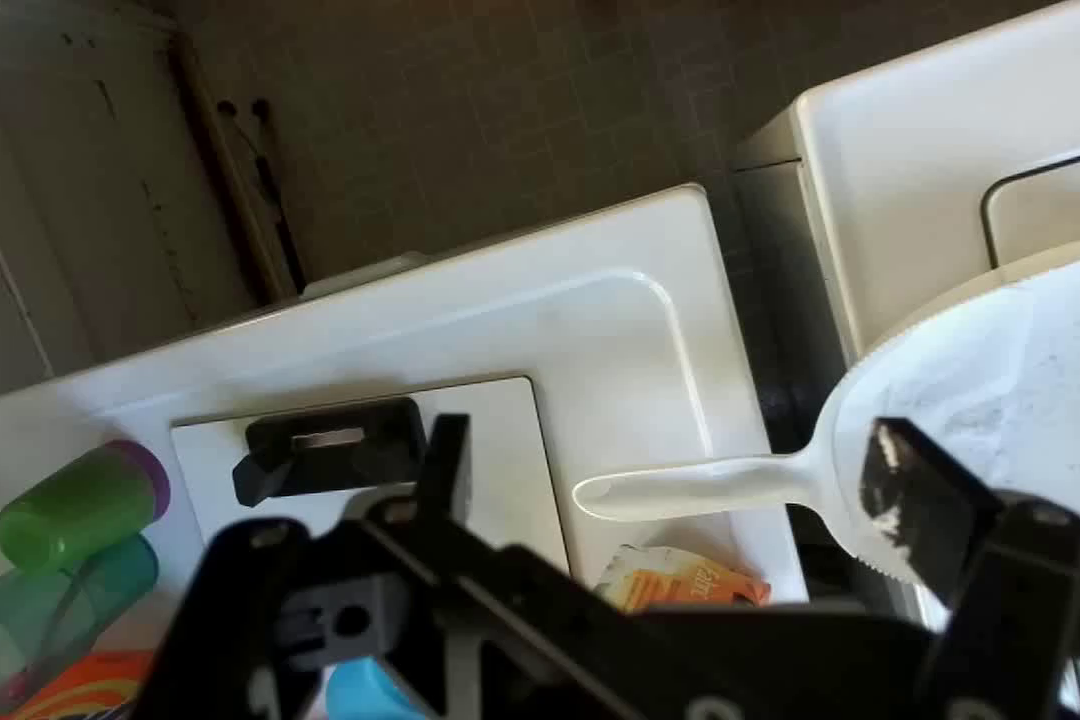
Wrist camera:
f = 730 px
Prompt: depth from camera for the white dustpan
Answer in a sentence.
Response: The white dustpan sits 43 cm from the camera.

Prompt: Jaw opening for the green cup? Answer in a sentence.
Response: The green cup is roughly 7 cm across.

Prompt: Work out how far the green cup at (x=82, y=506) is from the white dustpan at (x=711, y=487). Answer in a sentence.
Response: The white dustpan lies at a distance from the green cup of about 46 cm.

